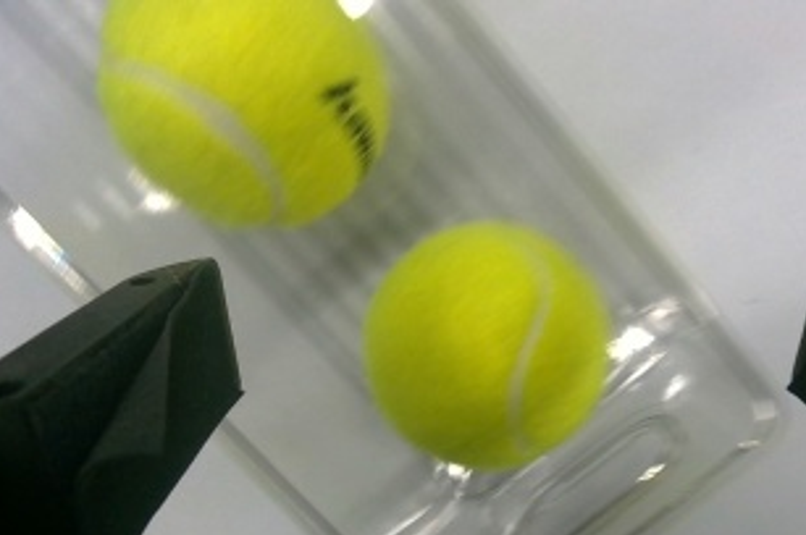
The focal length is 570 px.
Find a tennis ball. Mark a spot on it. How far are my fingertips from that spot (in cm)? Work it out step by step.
Where the fingertips would meet: at (516, 290), depth ~ 10.8 cm
Tennis ball: at (242, 85), depth ~ 11.3 cm
Forward = object depth - fingertip depth = 11.3 - 10.8 = 0.5 cm
Right of the fingertips ~ -5.4 cm
Down from the fingertips ~ -4.1 cm
Distance = sqrt(forward**2 + right**2 + down**2) = sqrt(0.5**2 + (-5.4)**2 + (-4.1)**2) = 6.8 cm
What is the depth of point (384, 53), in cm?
18.3
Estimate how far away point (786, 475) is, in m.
0.211
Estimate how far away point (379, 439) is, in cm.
20.7
